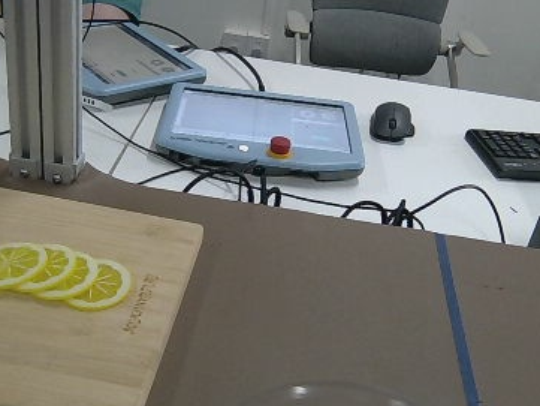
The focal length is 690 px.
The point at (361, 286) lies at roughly 62.1 centimeters from the camera.
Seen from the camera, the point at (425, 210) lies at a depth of 94.8 centimeters.
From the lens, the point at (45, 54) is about 61.1 centimeters away.
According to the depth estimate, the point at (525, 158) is 109.0 centimeters from the camera.
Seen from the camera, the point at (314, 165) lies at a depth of 95.1 centimeters.
